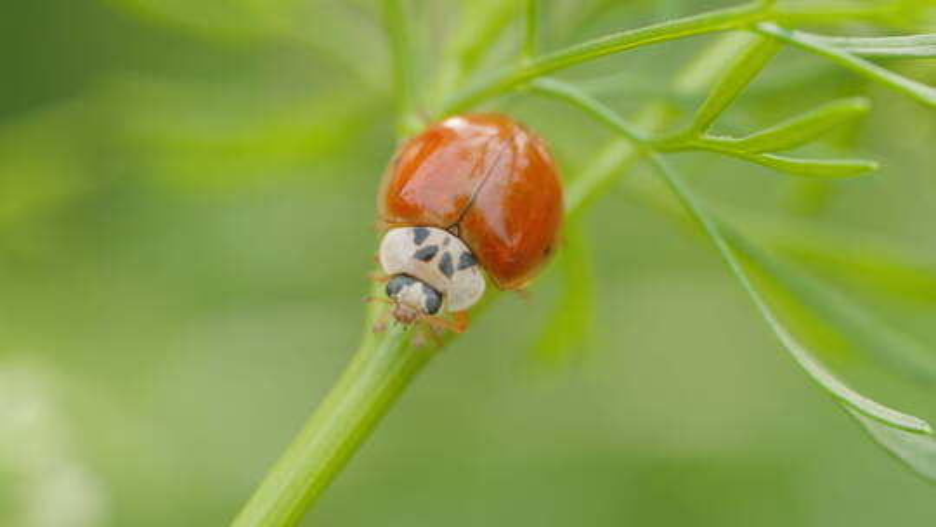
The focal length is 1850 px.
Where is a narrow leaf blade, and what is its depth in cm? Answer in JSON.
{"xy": [777, 325], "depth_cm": 5.5}
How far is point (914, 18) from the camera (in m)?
0.06
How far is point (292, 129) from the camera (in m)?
0.08
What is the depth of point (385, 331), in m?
0.06
